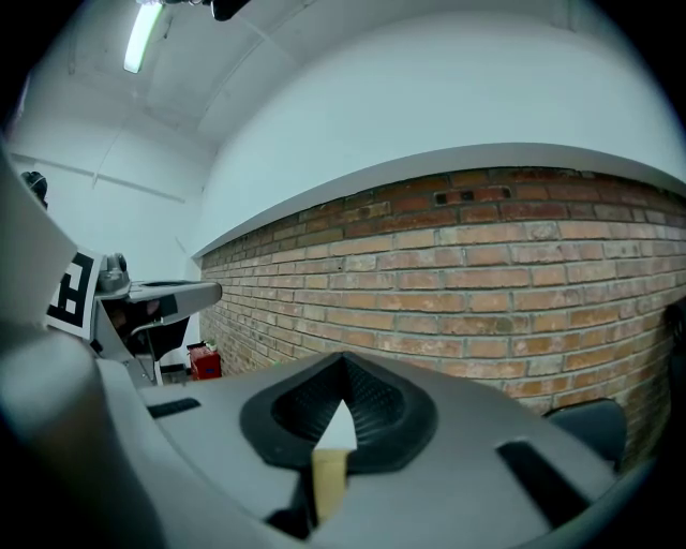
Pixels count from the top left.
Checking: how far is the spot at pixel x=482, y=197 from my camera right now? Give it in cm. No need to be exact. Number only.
33

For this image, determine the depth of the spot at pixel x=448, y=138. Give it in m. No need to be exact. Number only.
0.27

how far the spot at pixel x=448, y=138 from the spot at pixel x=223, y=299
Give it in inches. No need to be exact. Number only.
59

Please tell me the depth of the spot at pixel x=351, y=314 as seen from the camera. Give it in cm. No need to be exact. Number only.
50

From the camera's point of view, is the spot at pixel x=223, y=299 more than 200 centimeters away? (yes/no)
No.

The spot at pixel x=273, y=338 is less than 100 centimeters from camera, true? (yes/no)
Yes.

